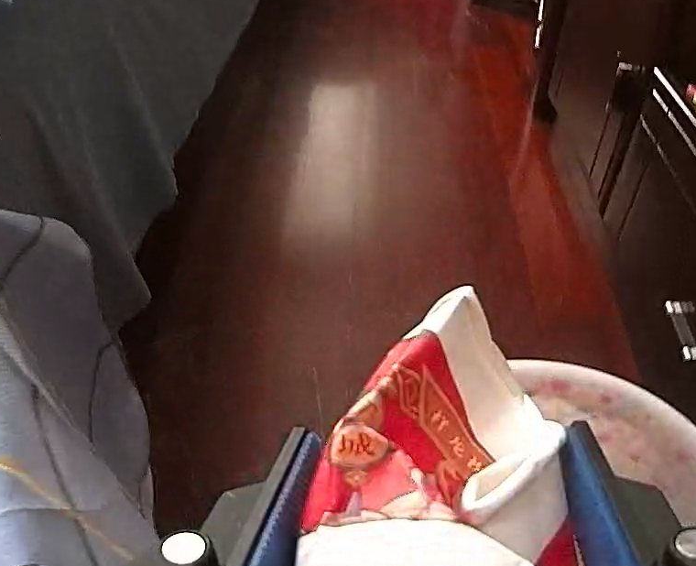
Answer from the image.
What's the depth of point 168,361 in this frame?
[1] 780 mm
[2] 356 mm
[1] 780 mm
Figure out the depth difference between point 489,189 and the closer point 243,508
[1] 426 mm
[2] 930 mm
[2] 930 mm
Estimate how far from the lens point 647,538 is.
[1] 20 mm
[2] 68 mm
[3] 11 mm
[4] 37 mm
[2] 68 mm
What's the camera's distance to point 414,49?
[1] 1403 mm
[2] 747 mm
[1] 1403 mm
between point 288,168 and point 277,61 which is further from camera
[1] point 277,61
[2] point 288,168
[1] point 277,61
I'd like to know the distance between point 489,189 and point 647,538.
[1] 486 mm
[2] 996 mm
[3] 1425 mm
[4] 695 mm
[2] 996 mm
Any idea how far point 168,361 is from point 277,61?
[1] 1741 mm
[2] 898 mm
[2] 898 mm
